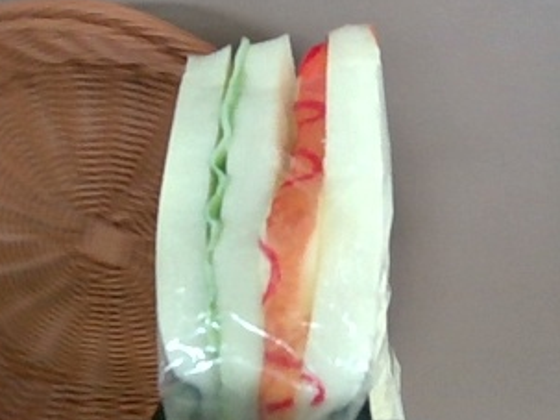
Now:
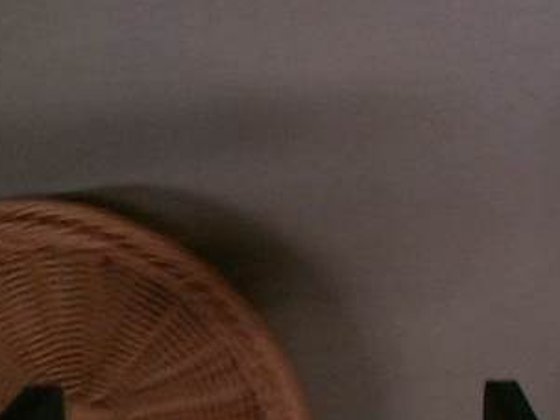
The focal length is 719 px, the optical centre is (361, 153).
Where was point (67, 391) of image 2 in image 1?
[87, 211]
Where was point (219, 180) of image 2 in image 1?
[258, 1]
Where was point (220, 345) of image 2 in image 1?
hidden
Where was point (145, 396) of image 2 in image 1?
hidden
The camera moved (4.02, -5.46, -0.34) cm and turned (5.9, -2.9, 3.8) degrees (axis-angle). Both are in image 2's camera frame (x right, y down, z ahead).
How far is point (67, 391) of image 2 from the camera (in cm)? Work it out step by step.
Match in image 1: (87, 211)
Lens distortion: small
Corrected for the turn = (87, 211) rotated by (-5.9, 2.9, -3.8) degrees = (131, 302)
Disparity in y = 302 − 391 = -89 px
Pixels from centre = 302 − 153 = 149 px
Depth = (focal length × move down − pixels from centre × move ahead) ÷ disparity = (719 × (-5.46) − 149 × (-0.34)) ÷ (-89) = (-3925.74 − (-50.66)) ÷ (-89) = -3875.08 ÷ (-89) = 43.5 cm
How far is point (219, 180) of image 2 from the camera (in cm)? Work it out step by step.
Match in image 1: (258, 1)
Lens distortion: small
Corrected for the turn = (258, 1) rotated by (-5.9, 2.9, -3.8) degrees = (289, 83)
Disparity in y = 83 − 180 = -97 px
Pixels from centre = 83 − 153 = -70 px
Depth = (focal length × move down − pixels from centre × move ahead) ÷ disparity = (719 × (-5.46) − (-70) × (-0.34)) ÷ (-97) = (-3925.74 − 23.8) ÷ (-97) = -3949.54 ÷ (-97) = 40.7 cm
